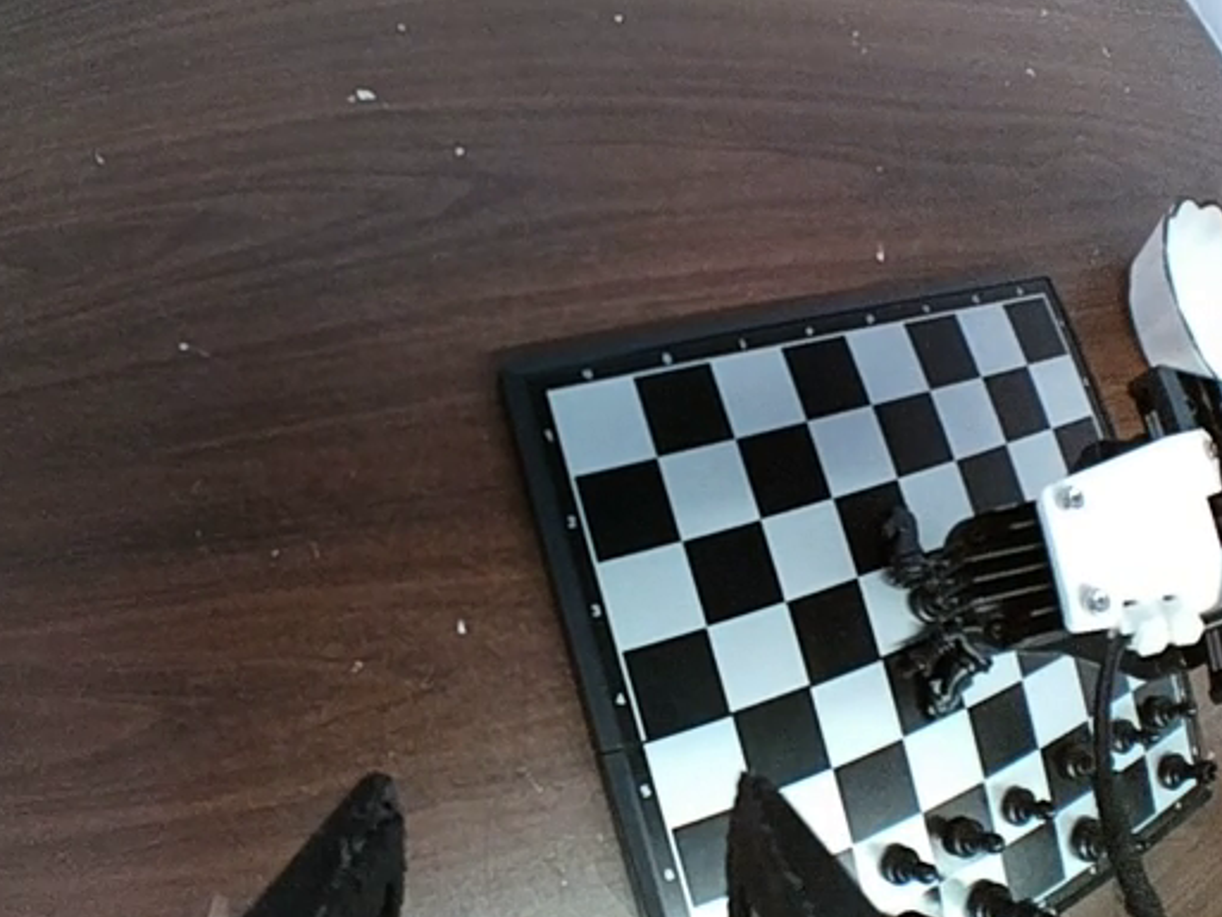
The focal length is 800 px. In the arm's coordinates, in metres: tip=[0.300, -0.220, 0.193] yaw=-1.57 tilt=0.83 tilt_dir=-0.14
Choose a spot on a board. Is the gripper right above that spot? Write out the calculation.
Board: at (737, 568)
Spot straight below the gripper: (489, 750)
Offset right in the picture ~ 0.086 m
Offset up in the picture ~ 0.064 m
Picture right, in the arm's axes = (cos(yaw), sin(yaw)) = (cos(-1.57), sin(-1.57)) = (0.001, -1.000)
Picture up, in the arm's axes = (-sin(yaw), cos(yaw)) = (1.000, 0.001)
Move = offset right * picture right + offset up * picture up = 0.086 * (0.001, -1.000) + 0.064 * (1.000, 0.001) = (0.064, -0.086) m
New position = tip + move = (0.300, -0.220) + (0.064, -0.086) = (0.364, -0.306) m
Distance to move = sqrt(0.064**2 + (-0.086)**2) = 0.107 m
Lined up (within 0.02 m)? 0.107 >= 0.02, so no
